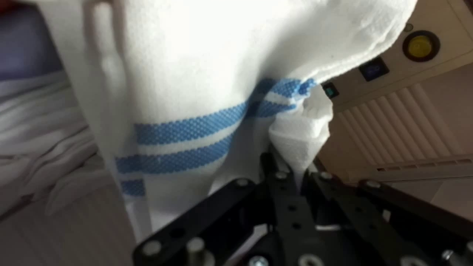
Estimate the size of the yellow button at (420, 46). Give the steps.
True size ≈ 1.5 cm
Endpoints: (420, 36), (420, 57)
Apparent size = 57 − 36 = 21 px
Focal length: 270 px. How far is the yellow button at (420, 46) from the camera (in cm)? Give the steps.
Distance = focal length × true size / apparent size = 270 × 1.5 / 21 = 19.3 cm
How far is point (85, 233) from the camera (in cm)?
28.0
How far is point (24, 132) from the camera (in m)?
0.13
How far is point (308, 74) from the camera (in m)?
0.13
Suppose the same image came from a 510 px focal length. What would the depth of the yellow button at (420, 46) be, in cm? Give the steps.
Distance = focal length × true size / apparent size = 510 × 1.5 / 21 = 36.4 cm
